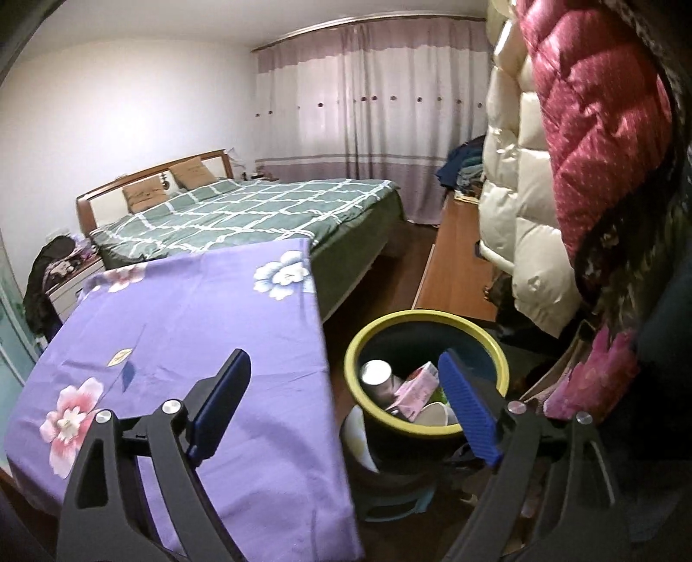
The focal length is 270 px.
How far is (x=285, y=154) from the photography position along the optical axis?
3.178m

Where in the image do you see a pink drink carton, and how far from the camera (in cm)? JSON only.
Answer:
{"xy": [417, 388], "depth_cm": 37.5}

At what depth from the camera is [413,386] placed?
0.376 meters

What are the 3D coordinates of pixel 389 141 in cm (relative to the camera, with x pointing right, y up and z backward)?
(51.8, 158.0, -263.3)

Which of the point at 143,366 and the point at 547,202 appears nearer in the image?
the point at 547,202

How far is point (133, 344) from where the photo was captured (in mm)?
316

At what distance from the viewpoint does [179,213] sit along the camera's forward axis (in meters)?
1.915

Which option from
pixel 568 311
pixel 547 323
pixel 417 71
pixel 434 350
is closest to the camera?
pixel 568 311

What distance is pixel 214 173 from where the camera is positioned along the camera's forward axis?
2.725 metres

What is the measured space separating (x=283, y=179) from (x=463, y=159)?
2.323m

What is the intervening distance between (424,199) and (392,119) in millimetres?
982

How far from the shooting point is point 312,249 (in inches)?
42.59

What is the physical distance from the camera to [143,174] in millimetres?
1900

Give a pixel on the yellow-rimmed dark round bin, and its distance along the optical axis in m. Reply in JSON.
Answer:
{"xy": [425, 321], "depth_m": 0.438}

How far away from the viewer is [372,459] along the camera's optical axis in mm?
431

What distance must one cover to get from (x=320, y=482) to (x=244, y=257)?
46.0 centimetres

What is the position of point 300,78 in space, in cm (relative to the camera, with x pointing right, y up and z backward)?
(-53.7, 258.6, -258.9)

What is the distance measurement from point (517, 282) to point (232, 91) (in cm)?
378.8

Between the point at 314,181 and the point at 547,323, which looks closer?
the point at 547,323
